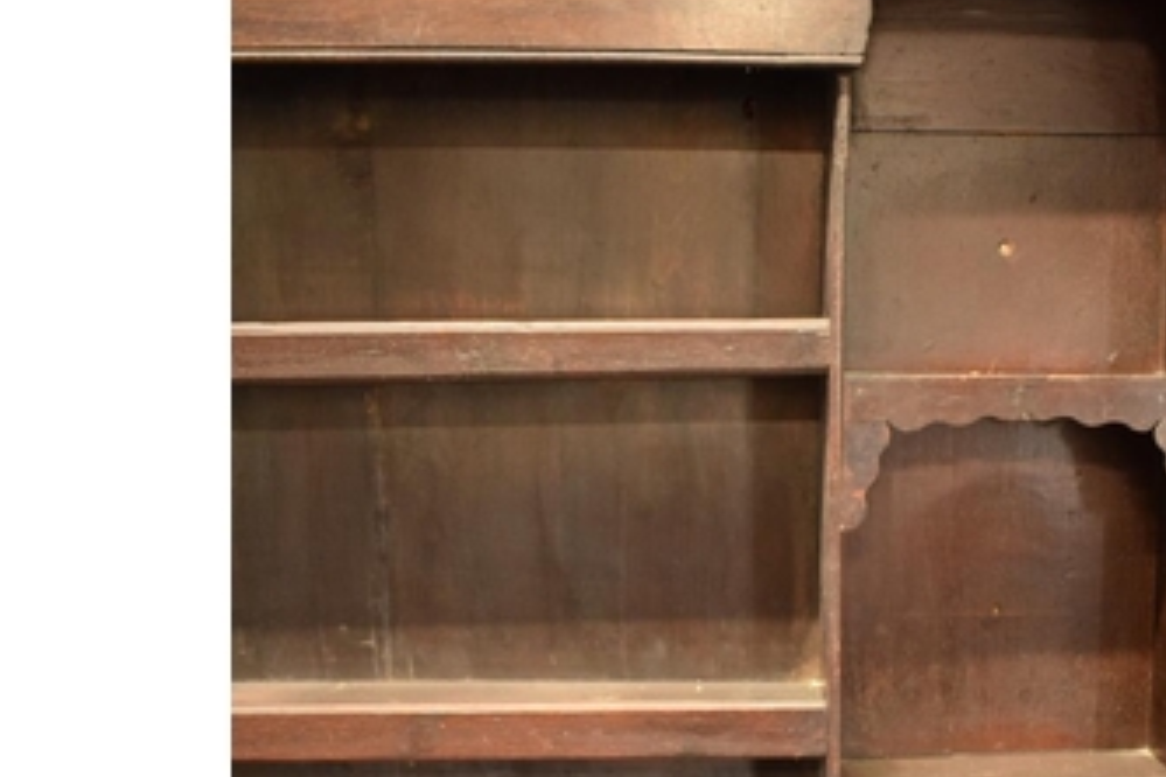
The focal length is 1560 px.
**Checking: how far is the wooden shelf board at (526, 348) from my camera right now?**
1528 millimetres

